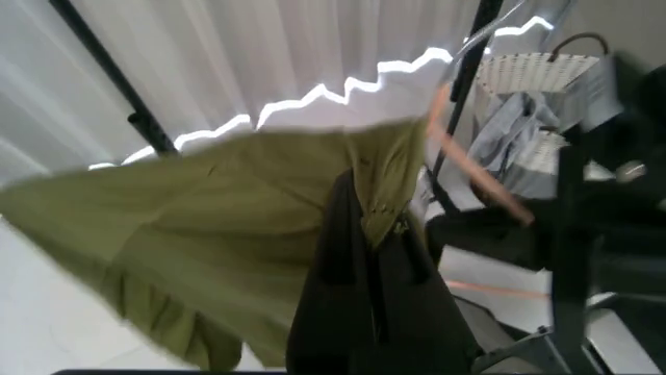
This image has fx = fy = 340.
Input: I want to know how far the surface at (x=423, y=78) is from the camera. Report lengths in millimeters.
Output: around 1615 mm
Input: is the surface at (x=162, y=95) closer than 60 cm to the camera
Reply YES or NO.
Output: NO
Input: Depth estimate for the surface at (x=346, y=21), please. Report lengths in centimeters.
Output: around 131 cm
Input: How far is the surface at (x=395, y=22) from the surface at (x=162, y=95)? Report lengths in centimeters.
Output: around 99 cm
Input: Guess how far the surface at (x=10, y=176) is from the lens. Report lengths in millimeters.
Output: around 1234 mm
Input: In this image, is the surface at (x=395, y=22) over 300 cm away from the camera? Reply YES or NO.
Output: NO
